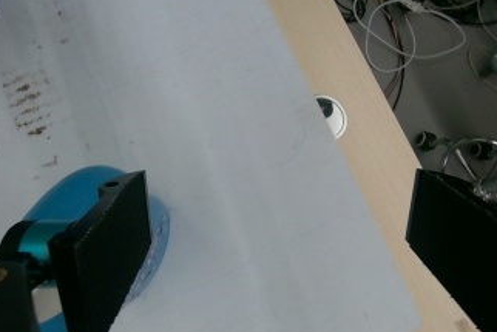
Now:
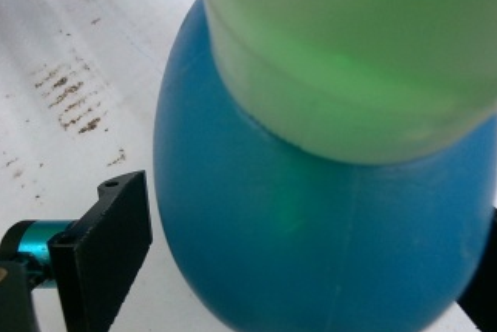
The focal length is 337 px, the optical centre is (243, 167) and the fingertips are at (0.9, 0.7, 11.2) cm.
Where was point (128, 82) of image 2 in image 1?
[76, 103]
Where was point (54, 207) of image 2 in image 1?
out of view
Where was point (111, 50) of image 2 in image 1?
[70, 71]
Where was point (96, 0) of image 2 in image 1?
[69, 21]
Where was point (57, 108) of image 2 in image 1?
[16, 109]
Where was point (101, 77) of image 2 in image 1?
[55, 93]
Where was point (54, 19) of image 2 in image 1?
[32, 29]
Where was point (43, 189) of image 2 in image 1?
out of view
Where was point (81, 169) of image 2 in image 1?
[22, 162]
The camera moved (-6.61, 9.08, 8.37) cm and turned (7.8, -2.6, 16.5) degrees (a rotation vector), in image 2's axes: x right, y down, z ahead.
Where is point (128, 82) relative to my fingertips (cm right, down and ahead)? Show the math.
Match in image 1: (76, 103)
Lens distortion: small
Without the rotation = (76, 103) rotated by (-7.8, 2.6, -16.5) degrees = (91, 196)
Disparity in y = 196 − 82 = 114 px
Pixels from centre = 196 − 167 = 29 px
Depth = (focal length × move down − pixels from centre × move ahead) ÷ disparity = (337 × 9.08 − 29 × 8.37) ÷ 114 = (3059.96 − 242.73) ÷ 114 = 2817.23 ÷ 114 = 24.7 cm
Right of the camera = (x − centre x) × depth ÷ focal length = (128 − 243) × 24.7 ÷ 337 = -8.4 cm
Down from the camera = (y − centre y) × depth ÷ focal length = (82 − 167) × 24.7 ÷ 337 = -6.2 cm
Offset = (right, down, depth) − fingertips = (-8.4, -6.2, 24.7) − (0.9, 0.7, 11.2) = (-9.3, -6.9, 13.5) cm
Between the fingers? no
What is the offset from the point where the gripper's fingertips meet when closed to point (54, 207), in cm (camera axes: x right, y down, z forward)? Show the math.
Match in image 1: out of view, so can't triangulate
Depth ≈ 21.1 cm
Right of the camera = (x − centre x) × depth ÷ focal length = (54 − 243) × 21.1 ÷ 337 = -11.8 cm
Down from the camera = (y − centre y) × depth ÷ focal length = (207 − 167) × 21.1 ÷ 337 = 2.5 cm
Offset = (right, down, depth) − fingertips = (-11.8, 2.5, 21.1) − (0.9, 0.7, 11.2) = (-12.7, 1.8, 9.9) cm
Between the fingers? no
